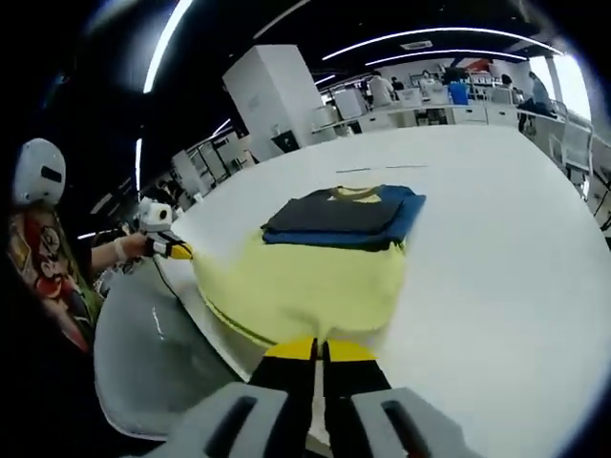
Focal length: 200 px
Prompt: closer to camera: the spot at pixel (375, 99) or the spot at pixel (343, 224)?
Response: the spot at pixel (343, 224)

Prompt: In this photo, does the spot at pixel (302, 226) lie less than 0.9 metres from the point the shot was taken from? Answer yes or no.
Response: yes

Prompt: what depth is the spot at pixel (274, 159) at
Response: 1.425 metres

Prompt: Camera-to-spot at pixel (324, 184) range?
Response: 0.576 metres

Prompt: Work out how far the spot at pixel (356, 286) is from the camera's viewpoint.
Response: 0.227 metres

Prompt: how far away is the spot at pixel (332, 90) from the camera in this shot
Response: 4.777 metres

